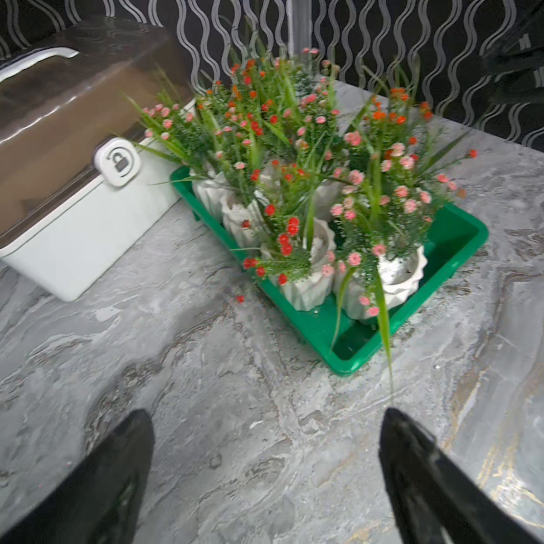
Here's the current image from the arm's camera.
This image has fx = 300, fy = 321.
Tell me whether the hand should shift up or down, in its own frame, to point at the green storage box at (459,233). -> Down.
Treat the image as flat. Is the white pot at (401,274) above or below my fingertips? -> Above.
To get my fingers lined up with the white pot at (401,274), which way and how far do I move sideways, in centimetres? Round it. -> Right 14 centimetres.
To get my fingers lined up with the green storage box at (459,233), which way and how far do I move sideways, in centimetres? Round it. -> Right 24 centimetres.
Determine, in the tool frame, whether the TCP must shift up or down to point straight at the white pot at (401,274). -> Down.
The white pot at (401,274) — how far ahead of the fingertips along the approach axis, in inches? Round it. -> Roughly 9 inches.
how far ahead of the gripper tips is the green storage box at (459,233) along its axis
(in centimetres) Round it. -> Roughly 29 centimetres.
